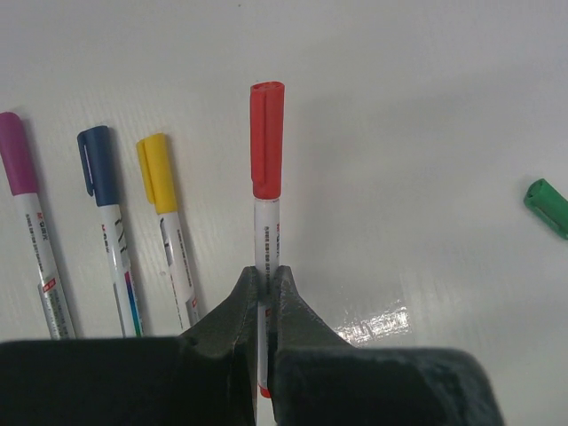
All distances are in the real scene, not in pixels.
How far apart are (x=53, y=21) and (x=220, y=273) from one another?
0.159 m

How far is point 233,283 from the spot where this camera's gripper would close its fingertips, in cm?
4.6

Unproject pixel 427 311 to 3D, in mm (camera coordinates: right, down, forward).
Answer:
(76, 53, 188)

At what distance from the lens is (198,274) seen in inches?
7.35

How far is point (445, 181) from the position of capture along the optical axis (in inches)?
7.25

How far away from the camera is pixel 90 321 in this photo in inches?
7.40

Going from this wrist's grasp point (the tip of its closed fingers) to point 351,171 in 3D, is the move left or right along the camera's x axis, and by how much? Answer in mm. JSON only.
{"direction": "right", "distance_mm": 41}

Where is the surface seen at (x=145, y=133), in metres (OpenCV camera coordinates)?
(-0.076, -0.044, 0.182)

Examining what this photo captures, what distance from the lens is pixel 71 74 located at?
18.1 centimetres

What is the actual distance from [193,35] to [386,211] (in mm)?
138

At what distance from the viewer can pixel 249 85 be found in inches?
7.13

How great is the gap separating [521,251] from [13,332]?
282mm

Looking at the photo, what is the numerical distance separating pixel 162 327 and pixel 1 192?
0.371ft

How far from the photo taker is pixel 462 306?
0.617 feet

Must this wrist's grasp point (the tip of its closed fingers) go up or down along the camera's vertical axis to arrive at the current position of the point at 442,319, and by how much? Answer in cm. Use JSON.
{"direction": "down", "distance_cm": 3.2}

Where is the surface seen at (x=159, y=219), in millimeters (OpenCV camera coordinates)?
(-67, 2, 178)

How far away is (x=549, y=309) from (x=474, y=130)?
0.108 meters

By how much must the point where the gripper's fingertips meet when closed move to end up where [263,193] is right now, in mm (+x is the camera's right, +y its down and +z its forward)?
(-1, -33, -22)

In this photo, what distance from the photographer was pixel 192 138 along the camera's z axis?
0.183m

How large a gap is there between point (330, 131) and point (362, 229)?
0.179ft

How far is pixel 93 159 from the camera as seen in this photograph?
17.3 cm

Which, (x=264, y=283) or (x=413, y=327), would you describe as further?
(x=413, y=327)

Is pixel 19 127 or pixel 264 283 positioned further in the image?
pixel 19 127

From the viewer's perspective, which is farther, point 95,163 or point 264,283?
point 95,163

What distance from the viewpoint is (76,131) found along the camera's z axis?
0.597 feet
